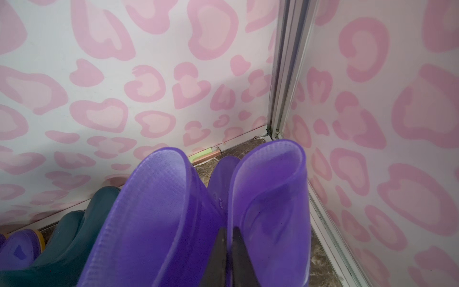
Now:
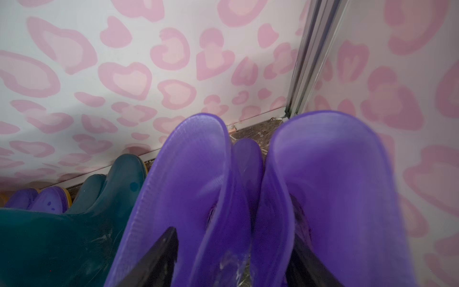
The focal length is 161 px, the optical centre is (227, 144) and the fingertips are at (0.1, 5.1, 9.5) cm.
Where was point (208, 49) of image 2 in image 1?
[183, 81]
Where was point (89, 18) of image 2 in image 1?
[56, 61]
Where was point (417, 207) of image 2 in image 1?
[394, 221]
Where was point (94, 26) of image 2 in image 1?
[63, 68]
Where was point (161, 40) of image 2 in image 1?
[135, 76]
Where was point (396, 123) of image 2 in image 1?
[364, 142]
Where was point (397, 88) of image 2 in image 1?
[360, 110]
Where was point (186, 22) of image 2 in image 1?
[158, 58]
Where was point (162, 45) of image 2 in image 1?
[136, 81]
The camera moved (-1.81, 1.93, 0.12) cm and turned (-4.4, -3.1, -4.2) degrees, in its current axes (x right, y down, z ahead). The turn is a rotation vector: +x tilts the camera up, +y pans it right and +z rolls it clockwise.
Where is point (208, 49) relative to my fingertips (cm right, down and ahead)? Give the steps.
Match in image 1: (183, 81)
Lens distortion: small, but non-square pixels can throw off triangulation
Depth ≈ 24.4 cm
Right of the camera ≈ -2.9 cm
Down from the camera ≈ -13.4 cm
Offset = (right, down, depth) - fingertips = (-2.9, -13.4, 24.4) - (0.1, 5.1, 9.5) = (-3.0, -18.5, 14.9) cm
Between the fingers? no
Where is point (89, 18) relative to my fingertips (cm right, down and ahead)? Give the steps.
Match in image 1: (56, 61)
Lens distortion: small, but non-square pixels can throw off triangulation
Depth ≈ 18.0 cm
Right of the camera ≈ -15.5 cm
Down from the camera ≈ -13.2 cm
Offset = (right, down, depth) - fingertips = (-15.5, -13.2, 18.0) - (0.1, 5.1, 9.5) = (-15.6, -18.3, 8.5) cm
Between the fingers? no
